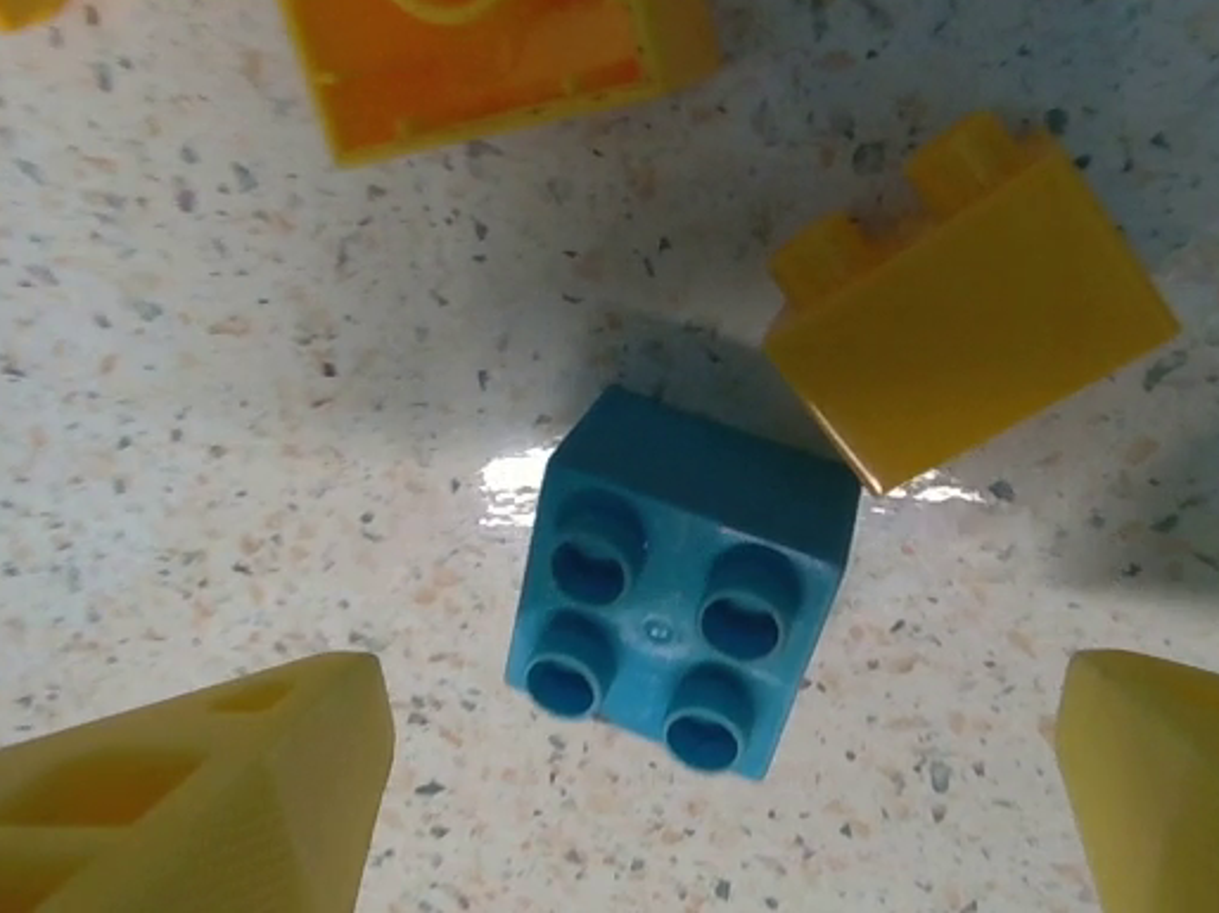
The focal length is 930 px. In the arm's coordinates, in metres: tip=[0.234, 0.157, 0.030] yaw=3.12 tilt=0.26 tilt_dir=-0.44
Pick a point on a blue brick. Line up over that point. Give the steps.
Blue brick: at (684, 582)
Where the gripper would land: (727, 680)
Offset right in the image ≈ -0.005 m
Offset up in the image ≈ 0.009 m
Image right, in the arm's axes = (cos(yaw), sin(yaw)) = (cos(3.12), sin(3.12)) = (-1.000, 0.022)
Image up, in the arm's axes = (-sin(yaw), cos(yaw)) = (-0.022, -1.000)
Move = offset right × image right + offset up × image up = -0.005 × (-1.000, 0.022) + 0.009 × (-0.022, -1.000) = (0.005, -0.009) m
New position = tip + move = (0.234, 0.157) + (0.005, -0.009) = (0.239, 0.148) m
Length of the move = √(0.005² + (-0.009)²) = 0.010 m
Lined up before the move (within 0.02 m)? 0.010 < 0.02, so yes
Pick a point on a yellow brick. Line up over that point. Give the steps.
Yellow brick: at (971, 326)
Where the gripper would land: (727, 680)
Offset right in the image ≈ 0.021 m
Offset up in the image ≈ 0.037 m
Image right, in the arm's axes = (cos(yaw), sin(yaw)) = (cos(3.12), sin(3.12)) = (-1.000, 0.022)
Image up, in the arm's axes = (-sin(yaw), cos(yaw)) = (-0.022, -1.000)
Move = offset right × image right + offset up × image up = 0.021 × (-1.000, 0.022) + 0.037 × (-0.022, -1.000) = (-0.022, -0.037) m
New position = tip + move = (0.234, 0.157) + (-0.022, -0.037) = (0.212, 0.120) m
Length of the move = √((-0.022)² + (-0.037)²) = 0.043 m
Lined up before the move (within 0.02 m)? 0.043 ≥ 0.02, so no
